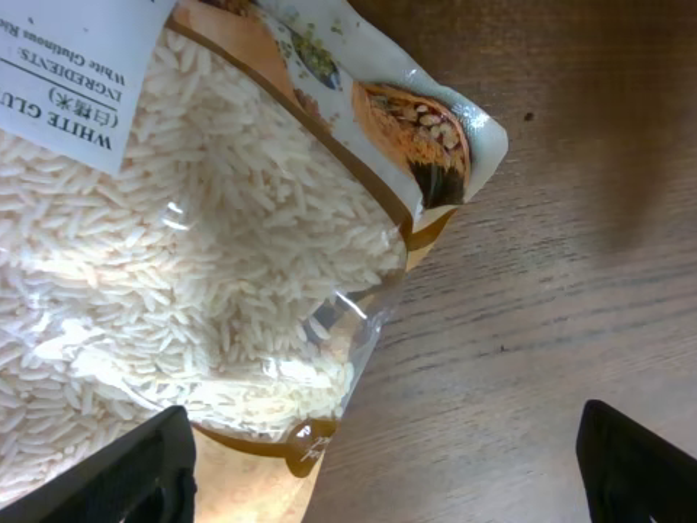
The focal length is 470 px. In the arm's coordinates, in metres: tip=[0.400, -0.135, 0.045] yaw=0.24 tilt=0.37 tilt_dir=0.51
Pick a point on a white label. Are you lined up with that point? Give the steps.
White label: at (34, 63)
Spot straight below the gripper: (348, 360)
Offset right in the picture: about -0.051 m
Offset up in the picture: about 0.068 m
Picture right, in the arm's axes = (cos(yaw), sin(yaw)) = (cos(0.24), sin(0.24)) = (0.971, 0.238)
Picture up, in the arm's axes = (-sin(yaw), cos(yaw)) = (-0.238, 0.971)
Move = offset right * picture right + offset up * picture up = -0.051 * (0.971, 0.238) + 0.068 * (-0.238, 0.971) = (-0.066, 0.054) m
Target = tip + move = (0.400, -0.135) + (-0.066, 0.054) = (0.334, -0.081) m
Length of the move = sqrt((-0.066)^2 + 0.054^2) = 0.085 m
Lined up (within 0.02 m)? 0.085 >= 0.02, so no
